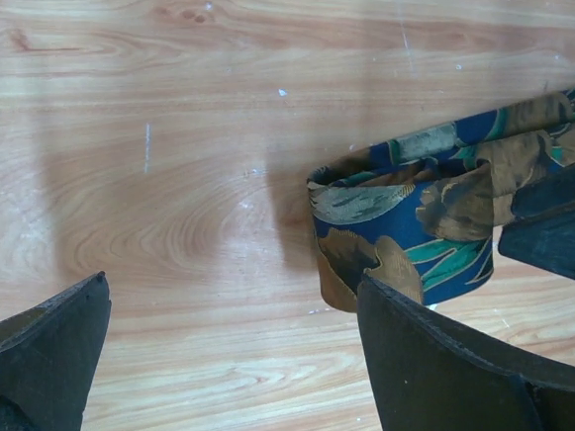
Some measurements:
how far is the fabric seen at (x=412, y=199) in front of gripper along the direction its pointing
About 3.9cm along the axis.
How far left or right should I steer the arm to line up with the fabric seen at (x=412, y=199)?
My estimate is 7.1cm to the right.
